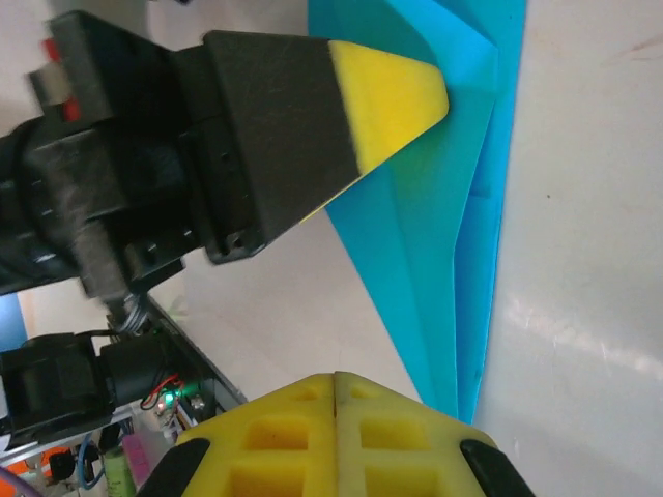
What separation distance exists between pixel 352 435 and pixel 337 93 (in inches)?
3.17

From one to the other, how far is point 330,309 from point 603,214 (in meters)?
0.125

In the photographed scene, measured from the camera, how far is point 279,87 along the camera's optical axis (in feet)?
0.347

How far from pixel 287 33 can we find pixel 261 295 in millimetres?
147

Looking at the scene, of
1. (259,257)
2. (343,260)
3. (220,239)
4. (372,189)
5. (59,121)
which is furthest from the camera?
(259,257)

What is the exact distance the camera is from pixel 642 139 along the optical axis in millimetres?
92

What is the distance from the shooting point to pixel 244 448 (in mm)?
65

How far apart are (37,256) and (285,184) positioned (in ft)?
0.290

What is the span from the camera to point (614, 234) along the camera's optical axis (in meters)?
0.099

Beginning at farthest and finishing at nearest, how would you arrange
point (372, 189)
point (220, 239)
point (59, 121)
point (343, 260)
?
1. point (343, 260)
2. point (372, 189)
3. point (220, 239)
4. point (59, 121)

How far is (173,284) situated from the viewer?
400mm

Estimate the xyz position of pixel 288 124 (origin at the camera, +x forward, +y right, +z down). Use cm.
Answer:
(10.8, -1.1, -3.3)

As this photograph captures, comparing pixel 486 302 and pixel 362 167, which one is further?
pixel 486 302

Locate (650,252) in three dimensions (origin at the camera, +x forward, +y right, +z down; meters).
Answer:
(0.094, 0.075, 0.001)

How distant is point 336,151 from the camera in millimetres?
108

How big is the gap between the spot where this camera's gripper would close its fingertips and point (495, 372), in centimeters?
6.6

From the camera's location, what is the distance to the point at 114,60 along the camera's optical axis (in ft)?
0.315

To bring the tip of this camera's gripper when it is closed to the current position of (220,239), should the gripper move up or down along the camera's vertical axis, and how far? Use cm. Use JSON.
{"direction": "up", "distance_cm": 3.6}

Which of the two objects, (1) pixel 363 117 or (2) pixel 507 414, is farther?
(2) pixel 507 414

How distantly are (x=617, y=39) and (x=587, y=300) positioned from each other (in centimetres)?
6.3

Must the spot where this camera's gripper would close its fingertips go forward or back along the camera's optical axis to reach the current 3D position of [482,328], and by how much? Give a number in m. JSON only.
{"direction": "forward", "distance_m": 0.038}

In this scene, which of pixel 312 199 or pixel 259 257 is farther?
pixel 259 257

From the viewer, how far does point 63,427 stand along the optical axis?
0.334m

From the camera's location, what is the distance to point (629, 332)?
101mm

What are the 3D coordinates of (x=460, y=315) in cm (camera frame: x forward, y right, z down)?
(13.8, 4.4, 2.3)

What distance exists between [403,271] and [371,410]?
0.088m

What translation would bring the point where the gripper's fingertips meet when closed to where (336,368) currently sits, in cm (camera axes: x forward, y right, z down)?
(11.0, 0.2, 2.6)
